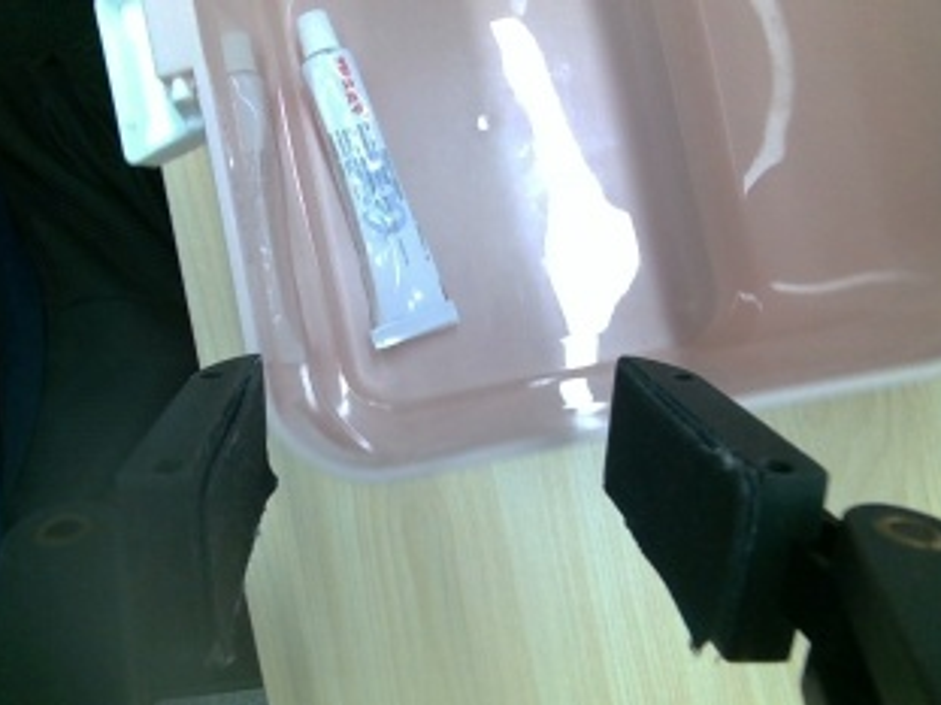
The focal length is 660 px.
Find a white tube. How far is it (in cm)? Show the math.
Location: (376, 195)
Opposite edges: (344, 50), (417, 335)
Apparent size = sqrt((417 - 344)^2 + (335 - 50)^2) = 294 px
True size: about 10.9 cm
Distance from the camera = focal length * true size / apparent size = 660 * 10.9 / 294 = 24.5 cm
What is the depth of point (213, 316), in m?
0.271
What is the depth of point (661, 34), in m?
0.250
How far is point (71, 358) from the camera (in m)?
0.334
